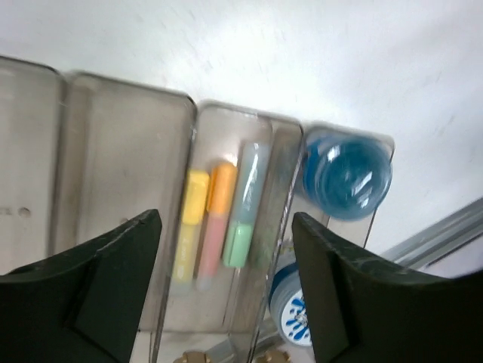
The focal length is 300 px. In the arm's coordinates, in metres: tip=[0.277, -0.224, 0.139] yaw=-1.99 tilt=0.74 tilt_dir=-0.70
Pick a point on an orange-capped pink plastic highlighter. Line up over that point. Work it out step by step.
Orange-capped pink plastic highlighter: at (223, 174)
Going straight down, the gripper lands at: (199, 181)
Offset right in the image ≈ 0.021 m
Offset up in the image ≈ 0.006 m
Image right, in the arm's axes = (cos(yaw), sin(yaw)) = (cos(-1.99), sin(-1.99)) = (-0.407, -0.913)
Image up, in the arm's axes = (-sin(yaw), cos(yaw)) = (0.913, -0.407)
Move = offset right · image right + offset up · image up = 0.021 · (-0.407, -0.913) + 0.006 · (0.913, -0.407) = (-0.003, -0.022) m
Goal = tip + move = (0.277, -0.224) + (-0.003, -0.022) = (0.274, -0.246) m
Length of the move = √((-0.003)² + (-0.022)²) = 0.022 m
Lined up before the move (within 0.02 m)? 0.022 ≥ 0.02, so no
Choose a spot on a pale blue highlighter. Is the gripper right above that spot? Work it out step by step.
Pale blue highlighter: at (255, 154)
Going straight down, the gripper lands at: (199, 181)
Offset right in the image ≈ 0.054 m
Offset up in the image ≈ 0.021 m
Image right, in the arm's axes = (cos(yaw), sin(yaw)) = (cos(-1.99), sin(-1.99)) = (-0.407, -0.913)
Image up, in the arm's axes = (-sin(yaw), cos(yaw)) = (0.913, -0.407)
Move = offset right · image right + offset up · image up = 0.054 · (-0.407, -0.913) + 0.021 · (0.913, -0.407) = (-0.003, -0.058) m
Goal = tip + move = (0.277, -0.224) + (-0.003, -0.058) = (0.274, -0.282) m
Length of the move = √((-0.003)² + (-0.058)²) = 0.058 m
Lined up (within 0.02 m)? 0.058 ≥ 0.02, so no
